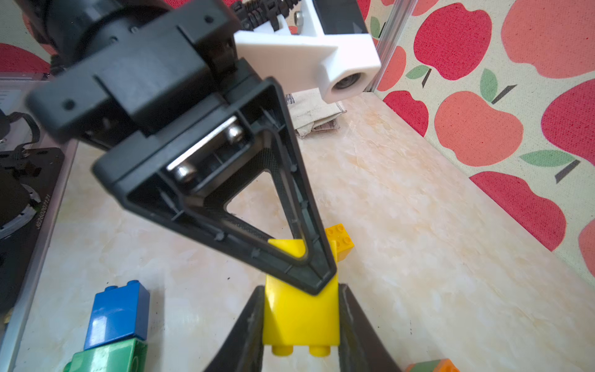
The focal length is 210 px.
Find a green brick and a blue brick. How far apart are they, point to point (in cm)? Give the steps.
Green brick: at (121, 357), depth ≈ 15.7 cm
Blue brick: at (118, 321), depth ≈ 17.1 cm
Offset across the image ≈ 2.2 cm
Depth offset = 17.1 − 15.7 = 1.4 cm
Total distance = √(offset across the image² + depth offset²) = √(2.2² + 1.4²) = 2.6 cm
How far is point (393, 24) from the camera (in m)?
0.59
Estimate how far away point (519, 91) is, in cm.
41.6
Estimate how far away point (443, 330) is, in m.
0.26
